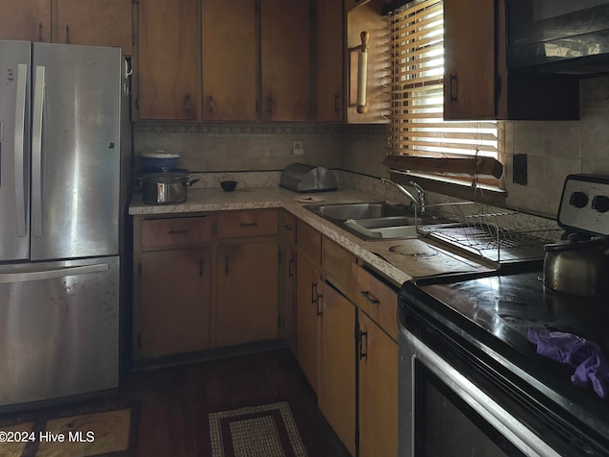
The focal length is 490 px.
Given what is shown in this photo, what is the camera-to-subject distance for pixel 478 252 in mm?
1491

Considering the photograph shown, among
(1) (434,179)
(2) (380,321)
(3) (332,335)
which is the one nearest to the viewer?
(2) (380,321)

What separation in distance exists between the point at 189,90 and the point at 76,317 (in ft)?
4.80

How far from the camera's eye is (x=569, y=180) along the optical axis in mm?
1510

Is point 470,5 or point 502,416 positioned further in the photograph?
point 470,5

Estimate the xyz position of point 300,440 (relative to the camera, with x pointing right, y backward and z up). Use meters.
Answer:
(-0.02, -2.08, -0.90)

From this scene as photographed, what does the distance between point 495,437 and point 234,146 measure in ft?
9.18

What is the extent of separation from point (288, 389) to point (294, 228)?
840 mm

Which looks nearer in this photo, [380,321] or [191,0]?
[380,321]

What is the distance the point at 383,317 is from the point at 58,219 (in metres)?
1.63

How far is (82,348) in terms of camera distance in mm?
2390

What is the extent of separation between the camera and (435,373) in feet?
3.53

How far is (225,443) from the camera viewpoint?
6.76 feet

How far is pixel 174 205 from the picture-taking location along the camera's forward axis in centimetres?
264

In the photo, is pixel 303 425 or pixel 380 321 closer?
pixel 380 321

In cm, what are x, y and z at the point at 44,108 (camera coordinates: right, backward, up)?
(-118, -222, 55)

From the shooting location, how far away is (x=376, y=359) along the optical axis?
63.4 inches

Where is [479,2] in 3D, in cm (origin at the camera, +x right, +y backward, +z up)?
(55, -152, 71)

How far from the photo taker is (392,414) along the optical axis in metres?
1.49

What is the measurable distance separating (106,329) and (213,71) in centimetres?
164

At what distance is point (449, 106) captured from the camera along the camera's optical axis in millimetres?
1727

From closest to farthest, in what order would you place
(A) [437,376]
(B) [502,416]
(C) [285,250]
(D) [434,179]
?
(B) [502,416], (A) [437,376], (D) [434,179], (C) [285,250]

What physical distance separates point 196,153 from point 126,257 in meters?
0.96
